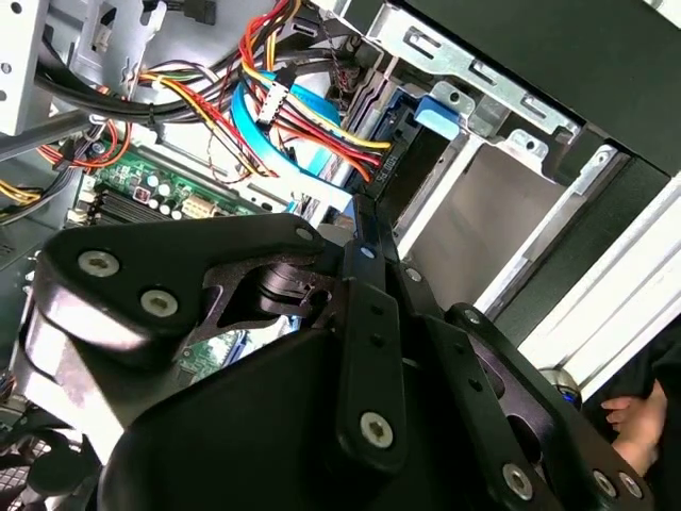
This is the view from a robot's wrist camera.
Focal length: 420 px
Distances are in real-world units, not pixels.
* **straight-line distance point (x=284, y=227) to point (x=215, y=35):** 22.9 centimeters
* **which farther the disk at (x=441, y=114) vs point (x=284, y=227):** The disk at (x=441, y=114)
* **distance from camera to point (x=654, y=168):** 15.0 centimeters
* **camera range to point (x=414, y=488):** 6.8 centimeters
* **point (x=594, y=26) camera distance:** 13.0 centimeters
* **point (x=114, y=49) observed depth:** 23.1 centimeters
